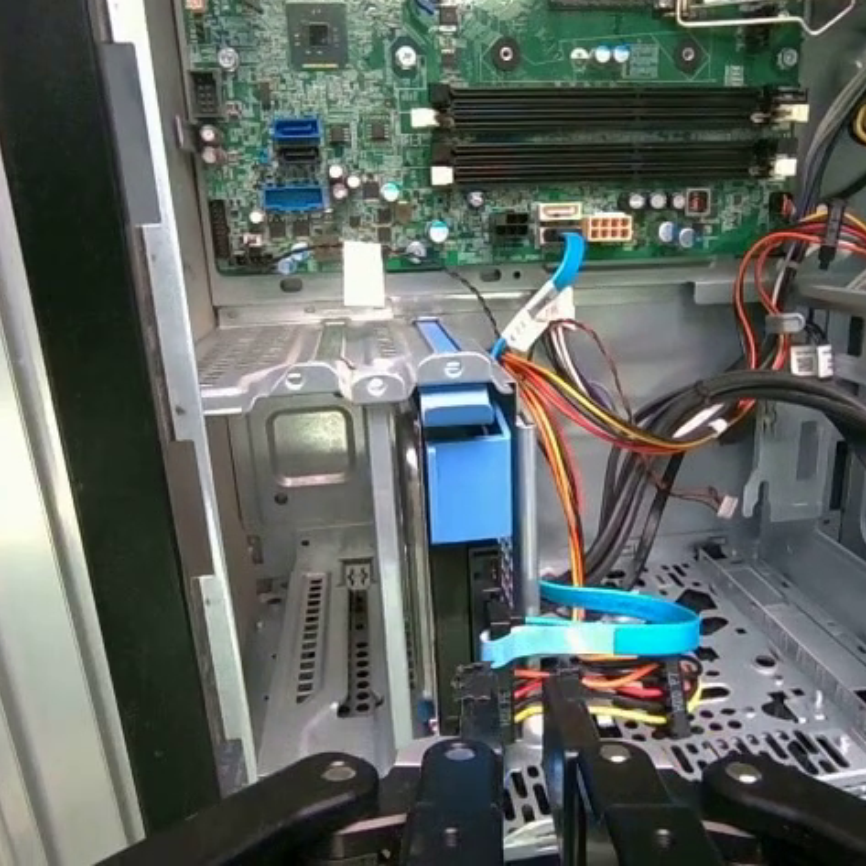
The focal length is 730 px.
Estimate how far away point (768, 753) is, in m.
0.241
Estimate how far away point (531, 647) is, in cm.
19.1
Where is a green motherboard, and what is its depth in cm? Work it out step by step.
Location: (458, 125)
Endpoints: (194, 129), (791, 129)
Size in pixels = 791 - 194 = 597 px
Actual size ≈ 24.6 cm
Depth = focal length × actual size / size in pixels = 730 × 24.6 / 597 = 30.1 cm
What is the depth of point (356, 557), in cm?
35.1
